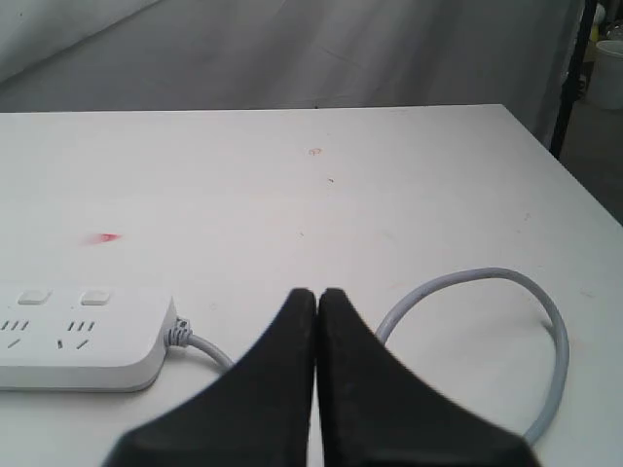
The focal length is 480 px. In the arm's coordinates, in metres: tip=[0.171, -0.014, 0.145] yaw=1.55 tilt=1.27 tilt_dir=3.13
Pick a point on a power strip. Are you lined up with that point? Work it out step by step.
Power strip: at (81, 338)
Spot straight below the gripper: below the picture
Error right in the picture ≈ -0.142 m
Error up in the picture ≈ 0.117 m
Picture right, in the arm's axes = (cos(yaw), sin(yaw)) = (cos(1.55), sin(1.55)) = (0.021, 1.000)
Picture up, in the arm's axes = (-sin(yaw), cos(yaw)) = (-1.000, 0.021)
Move = error right * picture right + error up * picture up = -0.142 * (0.021, 1.000) + 0.117 * (-1.000, 0.021) = (-0.120, -0.140) m
New position = tip + move = (0.171, -0.014) + (-0.120, -0.140) = (0.051, -0.154) m
Distance to move = sqrt((-0.120)^2 + (-0.140)^2) = 0.184 m
Lined up (within 0.02 m)? 0.184 >= 0.02, so no
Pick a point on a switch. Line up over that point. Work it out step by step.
Switch: at (31, 297)
Spot straight below the gripper: below the picture
Error right in the picture ≈ -0.190 m
Error up in the picture ≈ 0.152 m
Picture right, in the arm's axes = (cos(yaw), sin(yaw)) = (cos(1.55), sin(1.55)) = (0.021, 1.000)
Picture up, in the arm's axes = (-sin(yaw), cos(yaw)) = (-1.000, 0.021)
Move = error right * picture right + error up * picture up = -0.190 * (0.021, 1.000) + 0.152 * (-1.000, 0.021) = (-0.156, -0.187) m
New position = tip + move = (0.171, -0.014) + (-0.156, -0.187) = (0.015, -0.201) m
Distance to move = sqrt((-0.156)^2 + (-0.187)^2) = 0.244 m
Lined up to begin with (within 0.02 m)? 0.244 >= 0.02, so no
